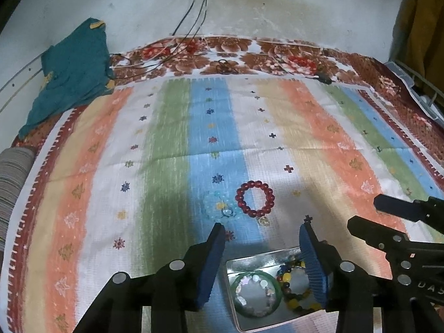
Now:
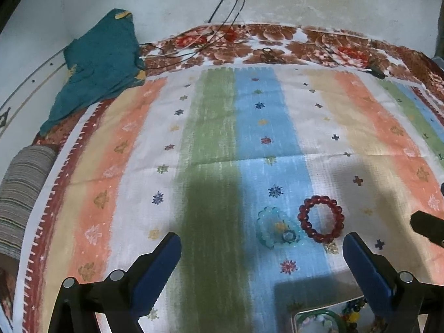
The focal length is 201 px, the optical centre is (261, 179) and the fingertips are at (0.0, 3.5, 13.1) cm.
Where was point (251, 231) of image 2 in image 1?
[197, 209]
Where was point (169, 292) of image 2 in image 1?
[134, 259]
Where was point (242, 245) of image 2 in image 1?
[190, 219]
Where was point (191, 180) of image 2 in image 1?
[151, 172]
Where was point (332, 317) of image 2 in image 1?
[267, 278]
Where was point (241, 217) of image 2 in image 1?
[189, 199]
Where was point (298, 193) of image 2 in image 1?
[236, 179]
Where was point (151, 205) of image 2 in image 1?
[120, 192]
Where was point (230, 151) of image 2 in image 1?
[183, 149]
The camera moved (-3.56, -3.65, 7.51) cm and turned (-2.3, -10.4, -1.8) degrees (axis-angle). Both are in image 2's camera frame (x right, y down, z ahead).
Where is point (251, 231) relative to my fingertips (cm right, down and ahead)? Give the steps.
Match in image 1: (197, 209)
Lens distortion: small
With the camera's turn undone = (197, 209) rotated by (2.3, 10.4, 1.8) degrees = (235, 198)
Disparity in y = 198 − 231 = -33 px
Pixels from centre = 198 − 179 = 19 px
Depth = (focal length × move down − pixels from centre × move ahead) ÷ disparity = (201 × (-3.65) − 19 × 7.51) ÷ (-33) = (-733.65 − 142.69) ÷ (-33) = -876.34 ÷ (-33) = 26.6 cm
Right of the camera ≈ -1.5 cm
Down from the camera ≈ 7.0 cm
Offset = (right, down, depth) − fingertips = (-1.5, 7.0, 26.6) − (0.0, 3.5, 13.1) = (-1.5, 3.5, 13.5) cm
Would the fingertips close on that exact spot? no
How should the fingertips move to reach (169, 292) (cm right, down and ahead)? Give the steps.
Match in image 1: (134, 259)
Lens distortion: too large to triangulate
Depth ≈ 20.5 cm
Right of the camera ≈ -11.6 cm
Down from the camera ≈ 14.2 cm
Offset = (right, down, depth) − fingertips = (-11.6, 14.2, 20.5) − (0.0, 3.5, 13.1) = (-11.6, 10.7, 7.4) cm
Would the fingertips close on that exact spot? no
